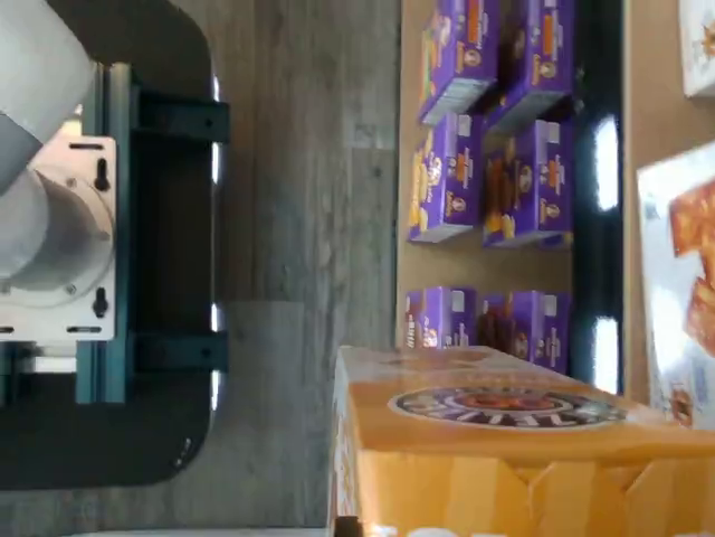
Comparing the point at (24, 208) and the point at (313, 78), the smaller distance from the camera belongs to the point at (24, 208).
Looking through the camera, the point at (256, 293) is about 105.0 centimeters away.
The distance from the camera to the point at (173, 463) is 69.5 centimeters.
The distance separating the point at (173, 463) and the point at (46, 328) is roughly 18.9 centimeters.
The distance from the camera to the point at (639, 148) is 36.9 centimeters.
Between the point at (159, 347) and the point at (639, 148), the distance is 48.4 centimeters.
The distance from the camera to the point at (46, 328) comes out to 61.8 centimeters.
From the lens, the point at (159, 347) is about 66.9 centimeters away.
